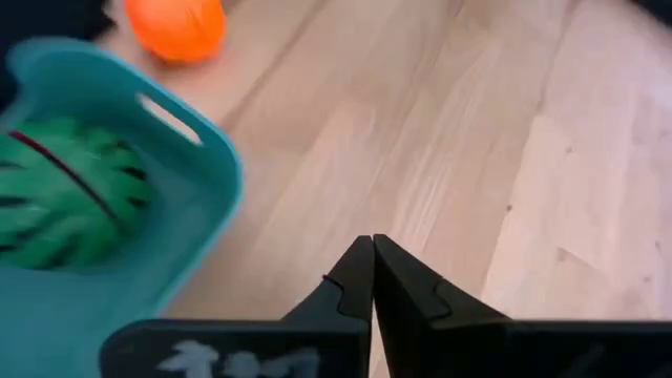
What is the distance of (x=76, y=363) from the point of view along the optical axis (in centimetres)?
15.2

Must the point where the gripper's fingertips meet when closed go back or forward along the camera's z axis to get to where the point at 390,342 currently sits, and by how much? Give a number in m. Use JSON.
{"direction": "back", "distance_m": 0.028}

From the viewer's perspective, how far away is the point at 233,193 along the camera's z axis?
0.480 ft

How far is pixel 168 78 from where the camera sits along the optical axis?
0.20 meters

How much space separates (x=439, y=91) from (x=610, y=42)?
0.667 ft

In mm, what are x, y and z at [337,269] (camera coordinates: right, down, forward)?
(0, 18, 78)

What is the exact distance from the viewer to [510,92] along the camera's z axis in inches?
10.48

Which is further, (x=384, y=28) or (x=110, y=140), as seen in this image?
(x=384, y=28)

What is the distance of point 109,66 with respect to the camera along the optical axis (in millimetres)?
138

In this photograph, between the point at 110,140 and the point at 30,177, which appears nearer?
the point at 30,177

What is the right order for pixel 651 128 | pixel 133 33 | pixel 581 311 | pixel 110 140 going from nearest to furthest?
pixel 110 140 → pixel 133 33 → pixel 581 311 → pixel 651 128

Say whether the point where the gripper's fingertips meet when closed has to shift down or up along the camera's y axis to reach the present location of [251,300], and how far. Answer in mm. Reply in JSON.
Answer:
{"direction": "down", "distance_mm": 40}

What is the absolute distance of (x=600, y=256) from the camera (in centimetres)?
24.4

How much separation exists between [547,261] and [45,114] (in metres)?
0.29

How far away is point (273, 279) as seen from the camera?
185 mm

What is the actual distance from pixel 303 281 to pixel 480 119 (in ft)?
0.57

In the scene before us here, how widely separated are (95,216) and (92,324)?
0.07 meters

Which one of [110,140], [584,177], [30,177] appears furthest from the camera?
[584,177]

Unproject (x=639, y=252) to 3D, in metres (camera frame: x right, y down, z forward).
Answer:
(0.228, 0.047, 0.255)

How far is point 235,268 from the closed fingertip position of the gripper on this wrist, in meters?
0.10

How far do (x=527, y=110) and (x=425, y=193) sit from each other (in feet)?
0.39

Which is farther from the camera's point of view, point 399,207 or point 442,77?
point 442,77

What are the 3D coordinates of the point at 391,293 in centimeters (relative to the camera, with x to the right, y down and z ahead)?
(1.2, 2.4, 7.8)

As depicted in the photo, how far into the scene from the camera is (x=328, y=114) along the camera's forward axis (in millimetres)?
221

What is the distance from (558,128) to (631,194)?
7.9cm

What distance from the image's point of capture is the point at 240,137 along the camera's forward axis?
0.663 feet

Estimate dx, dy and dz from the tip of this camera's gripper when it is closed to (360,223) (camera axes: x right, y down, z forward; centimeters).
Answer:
(0.4, 0.1, 9.7)
